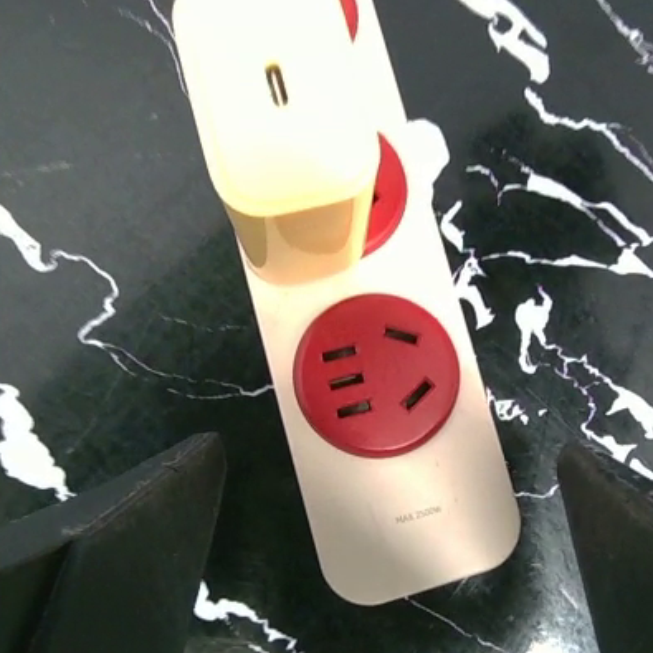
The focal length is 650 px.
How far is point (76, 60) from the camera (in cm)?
17.5
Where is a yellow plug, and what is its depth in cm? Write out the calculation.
Position in the image: (283, 114)
Edges: (201, 138), (362, 95)
Size in the image = sqrt((362 - 201)^2 + (138 - 95)^2) = 167 px
Actual size ≈ 2.7 cm
Distance = focal length * actual size / size in the image = 650 * 2.7 / 167 = 10.5 cm
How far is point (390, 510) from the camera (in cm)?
14.2
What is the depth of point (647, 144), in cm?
19.1
